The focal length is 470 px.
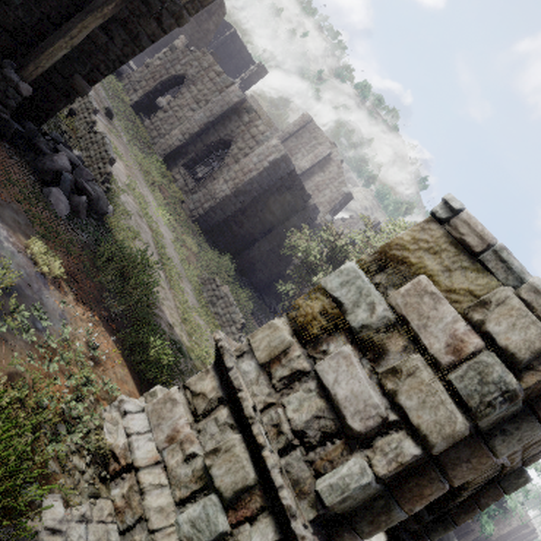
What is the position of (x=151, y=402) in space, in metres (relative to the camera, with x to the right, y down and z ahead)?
(-1.77, 1.97, 6.93)

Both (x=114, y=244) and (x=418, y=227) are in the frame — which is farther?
(x=114, y=244)

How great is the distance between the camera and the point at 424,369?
5.45 metres

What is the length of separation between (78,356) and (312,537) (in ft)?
14.4

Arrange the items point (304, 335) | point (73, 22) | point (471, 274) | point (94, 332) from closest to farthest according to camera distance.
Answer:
point (471, 274), point (304, 335), point (94, 332), point (73, 22)

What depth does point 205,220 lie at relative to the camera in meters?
23.9

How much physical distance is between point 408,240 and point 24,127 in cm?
914

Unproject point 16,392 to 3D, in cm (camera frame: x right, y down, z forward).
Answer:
(-295, 142, 541)

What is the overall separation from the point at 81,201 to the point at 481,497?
10967 millimetres

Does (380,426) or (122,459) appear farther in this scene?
(122,459)

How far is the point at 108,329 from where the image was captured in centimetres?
870

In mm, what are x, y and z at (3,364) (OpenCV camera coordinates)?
(-3290, 1166, 5741)

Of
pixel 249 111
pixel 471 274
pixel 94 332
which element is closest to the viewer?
pixel 471 274

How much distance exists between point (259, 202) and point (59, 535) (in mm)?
20983

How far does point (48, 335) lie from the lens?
267 inches

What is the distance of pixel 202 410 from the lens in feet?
21.5

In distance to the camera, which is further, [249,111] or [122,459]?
[249,111]

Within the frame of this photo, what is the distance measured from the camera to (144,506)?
19.7 ft

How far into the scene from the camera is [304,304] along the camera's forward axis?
6557 millimetres

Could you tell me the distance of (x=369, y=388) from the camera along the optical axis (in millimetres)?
5626

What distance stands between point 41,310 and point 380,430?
506cm

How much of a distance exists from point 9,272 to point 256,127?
65.3ft

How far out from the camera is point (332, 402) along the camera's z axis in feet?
18.9
